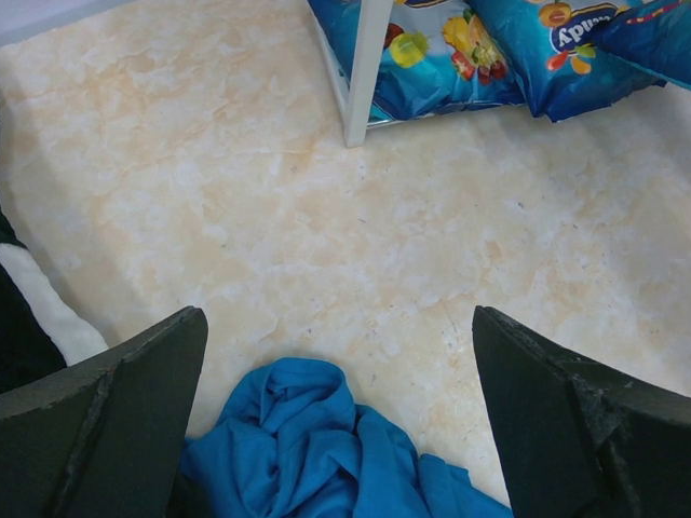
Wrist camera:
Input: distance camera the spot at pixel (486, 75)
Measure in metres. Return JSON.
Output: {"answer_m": 0.439}
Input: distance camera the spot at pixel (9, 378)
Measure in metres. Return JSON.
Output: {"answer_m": 0.259}
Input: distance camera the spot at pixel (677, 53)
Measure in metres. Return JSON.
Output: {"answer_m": 0.339}
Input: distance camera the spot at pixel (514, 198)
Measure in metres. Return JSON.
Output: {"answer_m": 0.460}
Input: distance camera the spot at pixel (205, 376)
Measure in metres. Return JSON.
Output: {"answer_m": 0.387}
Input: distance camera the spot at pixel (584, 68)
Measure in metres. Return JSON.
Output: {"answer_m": 0.413}
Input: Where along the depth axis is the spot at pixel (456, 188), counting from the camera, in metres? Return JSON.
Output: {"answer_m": 0.459}
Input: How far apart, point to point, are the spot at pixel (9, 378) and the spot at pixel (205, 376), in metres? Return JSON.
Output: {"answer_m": 0.151}
